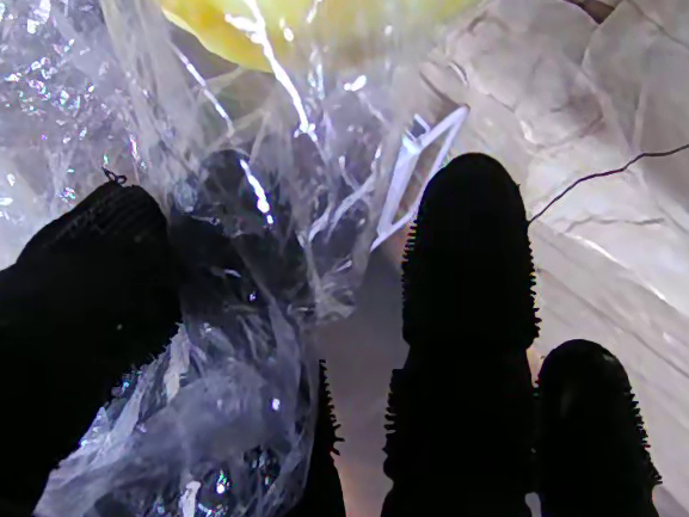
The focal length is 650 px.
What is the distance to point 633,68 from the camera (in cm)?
18.1

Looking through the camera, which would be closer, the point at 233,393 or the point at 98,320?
the point at 98,320

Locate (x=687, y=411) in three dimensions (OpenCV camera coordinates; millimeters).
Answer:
(168, 75, 331)

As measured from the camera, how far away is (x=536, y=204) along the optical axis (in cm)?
27.0

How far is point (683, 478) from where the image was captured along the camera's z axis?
41.3 cm

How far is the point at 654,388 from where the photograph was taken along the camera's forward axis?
346 mm

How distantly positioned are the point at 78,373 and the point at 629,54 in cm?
16.2

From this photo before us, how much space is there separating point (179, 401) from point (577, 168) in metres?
0.18

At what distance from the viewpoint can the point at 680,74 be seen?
16.8cm

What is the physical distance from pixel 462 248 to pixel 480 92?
17.3 cm

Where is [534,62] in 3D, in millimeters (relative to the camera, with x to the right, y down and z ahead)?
(61, -63, 218)

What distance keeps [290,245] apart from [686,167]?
0.443ft

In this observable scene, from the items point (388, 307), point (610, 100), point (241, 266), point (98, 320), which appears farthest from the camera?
point (388, 307)

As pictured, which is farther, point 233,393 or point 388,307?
point 388,307

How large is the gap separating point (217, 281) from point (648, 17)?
12.7 centimetres

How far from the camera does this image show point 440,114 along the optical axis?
31.1 centimetres

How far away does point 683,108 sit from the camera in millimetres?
175

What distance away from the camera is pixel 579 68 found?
7.91 inches

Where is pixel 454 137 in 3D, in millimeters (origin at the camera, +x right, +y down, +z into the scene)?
(51, -57, 315)

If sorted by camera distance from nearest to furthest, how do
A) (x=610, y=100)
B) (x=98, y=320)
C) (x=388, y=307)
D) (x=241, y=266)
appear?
(x=98, y=320)
(x=241, y=266)
(x=610, y=100)
(x=388, y=307)

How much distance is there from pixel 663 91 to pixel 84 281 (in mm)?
158

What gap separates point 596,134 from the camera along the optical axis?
215 mm
